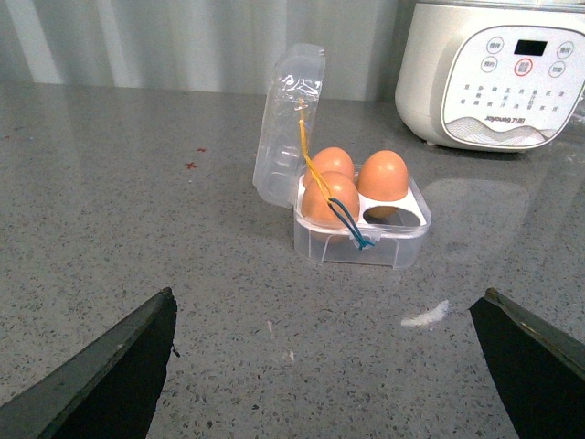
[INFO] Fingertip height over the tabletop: 10 centimetres
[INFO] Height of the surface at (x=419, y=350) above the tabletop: 0 centimetres
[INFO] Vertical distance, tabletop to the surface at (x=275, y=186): 5 centimetres
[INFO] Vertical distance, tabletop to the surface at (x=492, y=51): 13 centimetres
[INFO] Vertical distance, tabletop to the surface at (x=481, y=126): 5 centimetres
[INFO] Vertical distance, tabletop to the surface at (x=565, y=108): 7 centimetres
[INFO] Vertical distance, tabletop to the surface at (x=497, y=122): 5 centimetres
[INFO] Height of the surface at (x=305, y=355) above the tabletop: 0 centimetres
